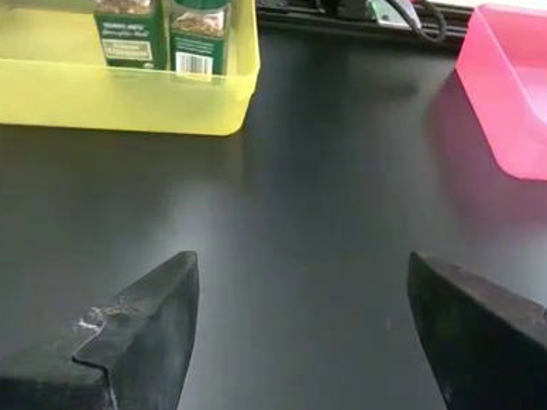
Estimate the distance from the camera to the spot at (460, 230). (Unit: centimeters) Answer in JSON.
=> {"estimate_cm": 36.0}
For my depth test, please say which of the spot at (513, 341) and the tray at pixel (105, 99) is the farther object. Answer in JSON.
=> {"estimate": "tray at pixel (105, 99)"}
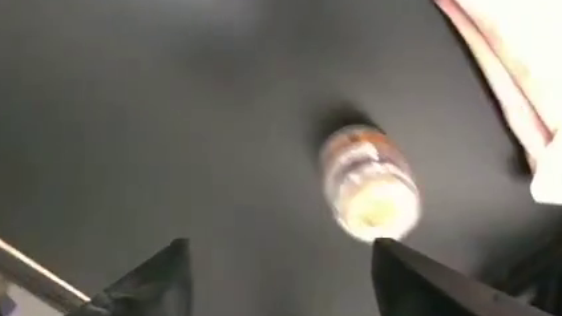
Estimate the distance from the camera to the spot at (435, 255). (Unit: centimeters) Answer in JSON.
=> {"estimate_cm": 26.5}
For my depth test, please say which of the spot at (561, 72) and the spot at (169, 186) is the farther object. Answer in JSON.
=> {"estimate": "spot at (169, 186)"}
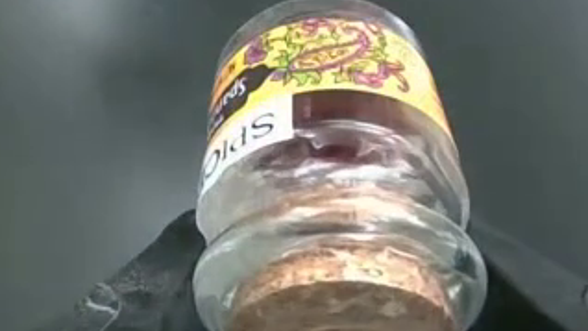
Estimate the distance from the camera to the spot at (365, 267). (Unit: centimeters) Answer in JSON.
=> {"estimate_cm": 7.0}
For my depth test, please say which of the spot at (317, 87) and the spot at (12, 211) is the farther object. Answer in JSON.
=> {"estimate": "spot at (12, 211)"}
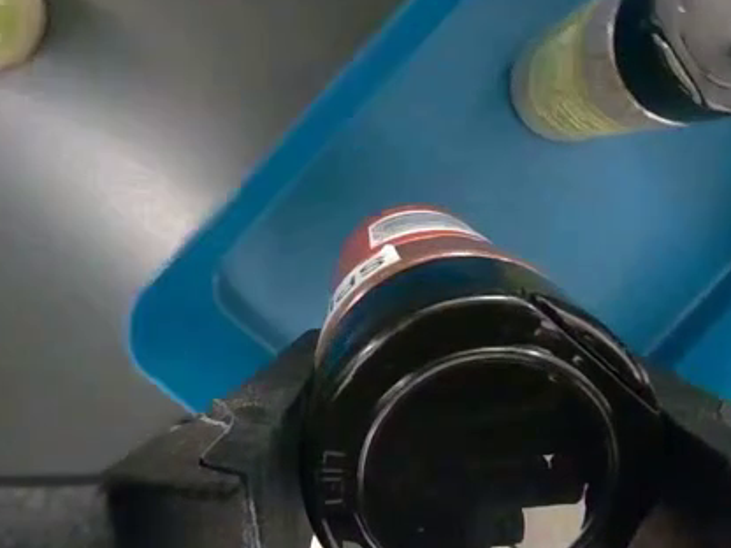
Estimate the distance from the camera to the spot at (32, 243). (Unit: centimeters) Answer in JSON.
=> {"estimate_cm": 23.3}
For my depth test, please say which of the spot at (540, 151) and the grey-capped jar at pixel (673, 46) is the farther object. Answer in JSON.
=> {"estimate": "spot at (540, 151)"}
